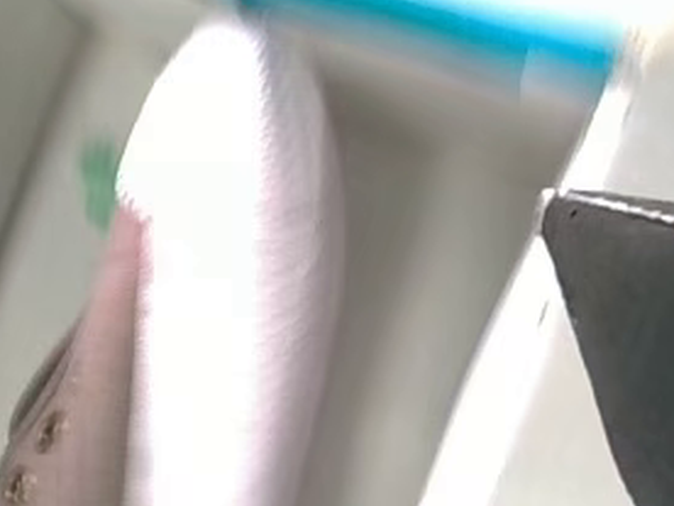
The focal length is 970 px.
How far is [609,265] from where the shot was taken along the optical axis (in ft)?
0.315

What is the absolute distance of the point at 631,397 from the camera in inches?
3.63

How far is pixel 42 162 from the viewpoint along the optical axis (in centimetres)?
25.8

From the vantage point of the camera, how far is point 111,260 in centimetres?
20.2

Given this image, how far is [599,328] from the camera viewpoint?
0.098 m

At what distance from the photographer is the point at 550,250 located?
0.107 metres
